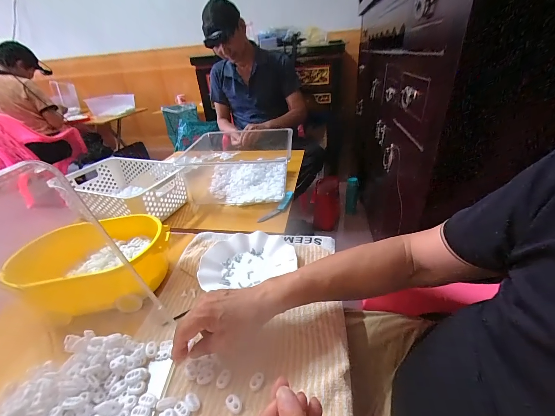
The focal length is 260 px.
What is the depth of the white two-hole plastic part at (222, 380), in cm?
33.7
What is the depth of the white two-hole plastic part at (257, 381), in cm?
33.2
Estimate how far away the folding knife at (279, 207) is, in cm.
70.5
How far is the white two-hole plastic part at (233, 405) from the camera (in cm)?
31.2
